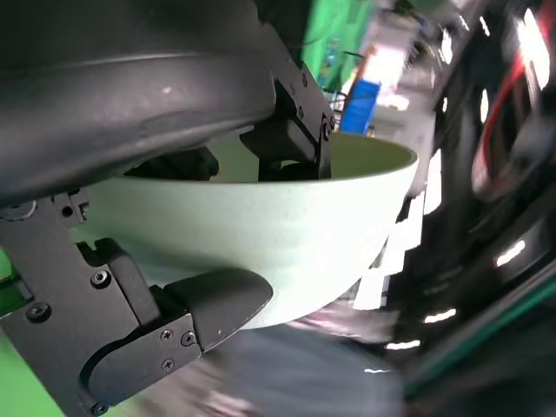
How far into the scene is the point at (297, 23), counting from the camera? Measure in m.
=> 0.805 m
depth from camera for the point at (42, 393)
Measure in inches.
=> 16.1 in
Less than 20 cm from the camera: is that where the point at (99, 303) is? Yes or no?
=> Yes
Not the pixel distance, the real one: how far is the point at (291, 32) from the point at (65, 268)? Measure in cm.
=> 88.6 cm
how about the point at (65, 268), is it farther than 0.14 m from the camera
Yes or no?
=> No
